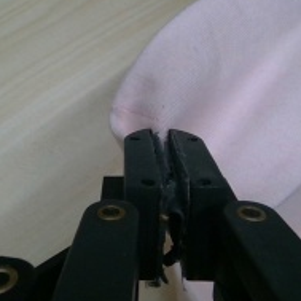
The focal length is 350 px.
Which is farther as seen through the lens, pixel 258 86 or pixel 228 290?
pixel 258 86

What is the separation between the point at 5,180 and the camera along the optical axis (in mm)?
175

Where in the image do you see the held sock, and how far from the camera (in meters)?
[273,70], 0.124 meters

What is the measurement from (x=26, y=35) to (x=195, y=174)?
174 mm

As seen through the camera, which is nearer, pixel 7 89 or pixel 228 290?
pixel 228 290

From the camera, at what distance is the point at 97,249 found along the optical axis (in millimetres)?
62

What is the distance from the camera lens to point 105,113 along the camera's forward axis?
7.91 inches

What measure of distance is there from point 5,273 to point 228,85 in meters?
0.091

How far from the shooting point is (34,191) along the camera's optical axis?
17.6 centimetres

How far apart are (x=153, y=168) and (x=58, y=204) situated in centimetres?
10.4

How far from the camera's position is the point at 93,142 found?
0.631ft

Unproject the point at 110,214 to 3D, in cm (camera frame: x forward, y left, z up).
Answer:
(7.2, 0.8, -1.3)

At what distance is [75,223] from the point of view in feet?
0.571

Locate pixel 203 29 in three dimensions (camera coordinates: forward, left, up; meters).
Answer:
(0.112, -0.017, 0.039)

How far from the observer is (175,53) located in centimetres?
10.8

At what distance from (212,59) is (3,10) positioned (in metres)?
0.165

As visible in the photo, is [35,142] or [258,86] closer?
[258,86]

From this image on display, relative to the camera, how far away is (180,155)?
0.093m
